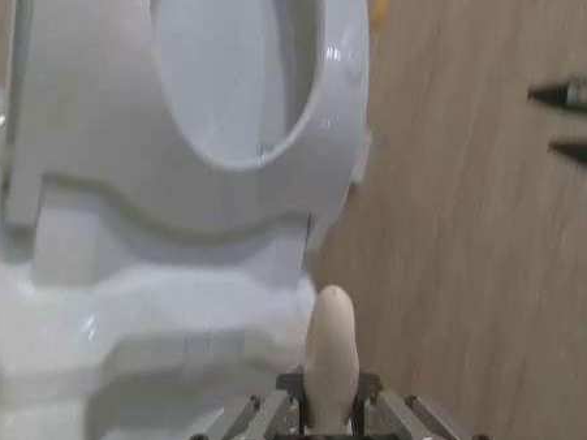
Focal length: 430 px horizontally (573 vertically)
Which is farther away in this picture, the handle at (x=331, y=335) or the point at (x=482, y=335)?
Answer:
point at (x=482, y=335)
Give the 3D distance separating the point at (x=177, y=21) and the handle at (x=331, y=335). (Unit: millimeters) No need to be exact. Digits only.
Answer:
401
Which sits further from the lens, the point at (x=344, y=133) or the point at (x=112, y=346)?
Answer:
point at (x=344, y=133)
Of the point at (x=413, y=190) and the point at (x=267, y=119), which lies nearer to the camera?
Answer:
point at (x=267, y=119)
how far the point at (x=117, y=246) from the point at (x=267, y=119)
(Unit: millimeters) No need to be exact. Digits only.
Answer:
227
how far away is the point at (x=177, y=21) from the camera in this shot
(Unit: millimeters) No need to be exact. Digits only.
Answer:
481
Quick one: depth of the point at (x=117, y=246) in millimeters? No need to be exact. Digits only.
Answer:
438
